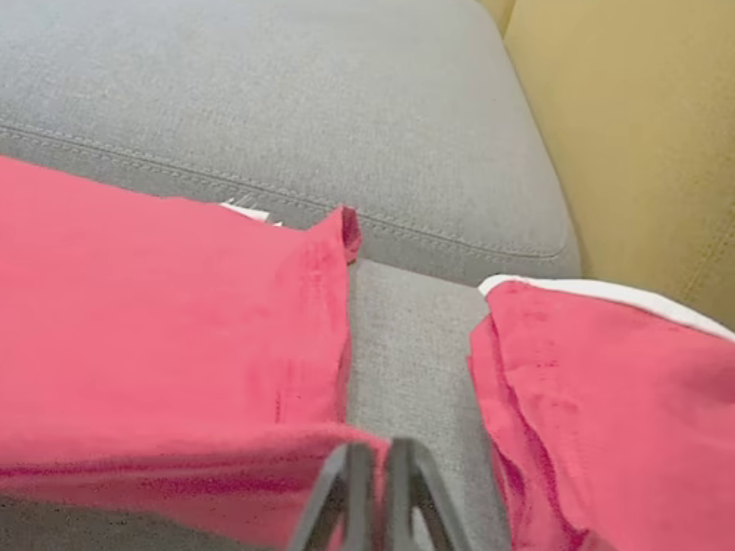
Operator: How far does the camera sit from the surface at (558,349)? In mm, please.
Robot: about 231 mm
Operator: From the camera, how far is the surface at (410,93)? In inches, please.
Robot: about 26.4 in
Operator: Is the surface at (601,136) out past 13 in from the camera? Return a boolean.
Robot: true
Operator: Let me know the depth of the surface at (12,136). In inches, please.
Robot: about 19.3 in
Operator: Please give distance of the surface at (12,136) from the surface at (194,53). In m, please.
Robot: about 0.167 m
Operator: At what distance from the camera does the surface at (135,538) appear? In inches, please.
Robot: about 6.6 in
